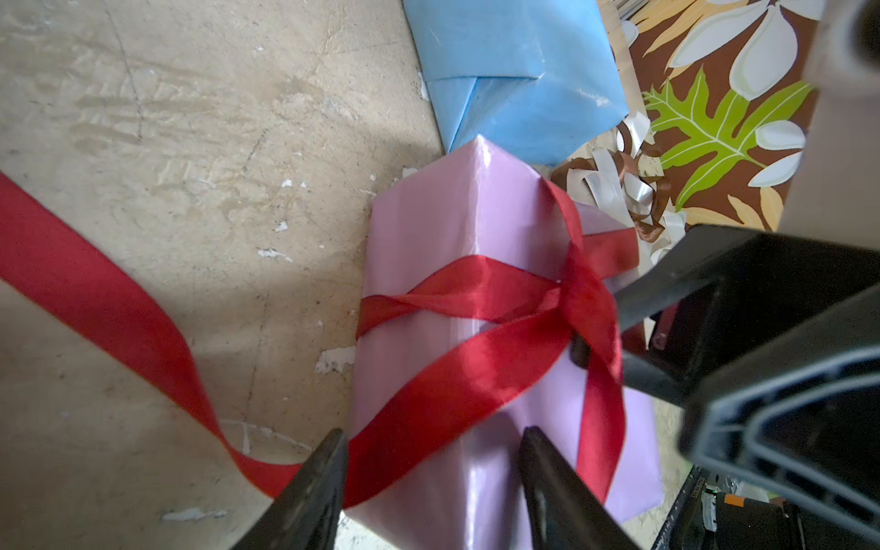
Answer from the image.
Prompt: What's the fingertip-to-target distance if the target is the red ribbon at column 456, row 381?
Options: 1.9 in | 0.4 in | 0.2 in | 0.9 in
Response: 0.9 in

